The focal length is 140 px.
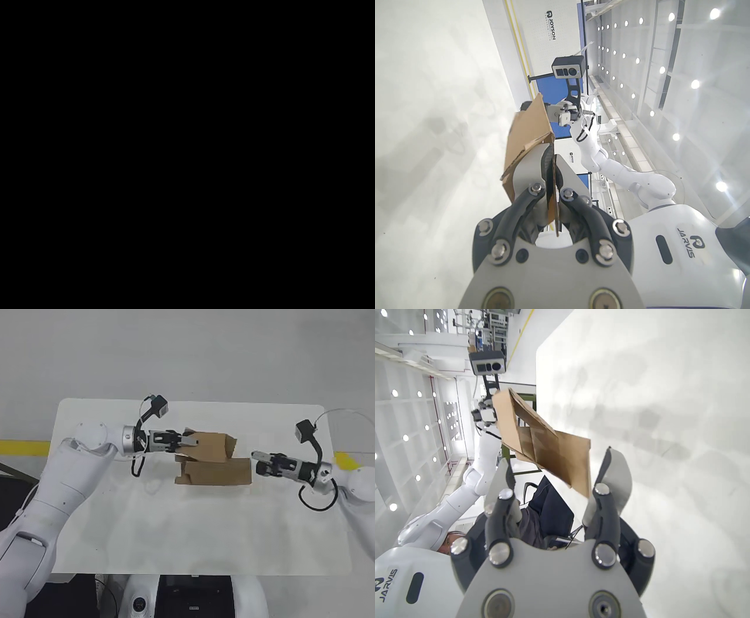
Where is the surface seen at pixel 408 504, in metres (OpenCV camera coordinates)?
(-4.835, 1.634, 4.129)

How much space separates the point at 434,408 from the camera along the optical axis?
18.618 ft

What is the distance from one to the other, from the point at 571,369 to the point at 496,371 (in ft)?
0.676

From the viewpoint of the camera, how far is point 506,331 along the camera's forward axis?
429.1 cm

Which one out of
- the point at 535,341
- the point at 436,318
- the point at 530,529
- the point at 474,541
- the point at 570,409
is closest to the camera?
the point at 474,541

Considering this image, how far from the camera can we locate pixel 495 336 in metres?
4.193

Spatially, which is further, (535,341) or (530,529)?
(535,341)

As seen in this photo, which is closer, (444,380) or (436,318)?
(436,318)

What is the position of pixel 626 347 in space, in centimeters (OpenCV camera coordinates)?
(11.7, -18.1, 22.5)

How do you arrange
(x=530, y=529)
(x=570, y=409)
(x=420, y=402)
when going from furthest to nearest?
1. (x=420, y=402)
2. (x=530, y=529)
3. (x=570, y=409)

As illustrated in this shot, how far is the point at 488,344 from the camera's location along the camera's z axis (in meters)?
4.312

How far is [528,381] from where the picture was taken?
2.873m

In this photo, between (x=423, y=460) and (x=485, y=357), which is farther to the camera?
(x=423, y=460)

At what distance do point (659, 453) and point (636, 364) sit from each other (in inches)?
5.73

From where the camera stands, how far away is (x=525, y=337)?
2.789 meters

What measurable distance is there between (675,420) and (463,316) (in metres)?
6.192

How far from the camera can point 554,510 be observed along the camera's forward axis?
0.813m

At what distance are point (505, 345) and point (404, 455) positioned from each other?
5010 millimetres

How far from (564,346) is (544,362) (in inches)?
6.82

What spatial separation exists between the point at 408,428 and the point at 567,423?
6.579m

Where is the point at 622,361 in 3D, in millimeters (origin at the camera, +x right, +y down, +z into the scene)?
(115, -164, 236)

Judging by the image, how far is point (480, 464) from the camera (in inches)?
18.46

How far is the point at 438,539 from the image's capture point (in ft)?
1.534
